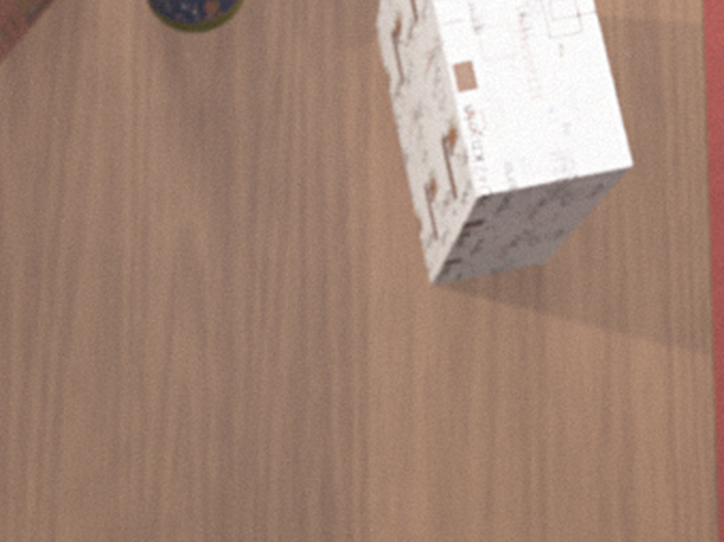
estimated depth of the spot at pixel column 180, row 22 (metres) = 0.76
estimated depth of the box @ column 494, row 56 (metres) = 0.57
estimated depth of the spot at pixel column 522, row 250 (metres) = 0.70
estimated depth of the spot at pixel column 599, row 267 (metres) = 0.76
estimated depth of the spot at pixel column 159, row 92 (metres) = 0.77
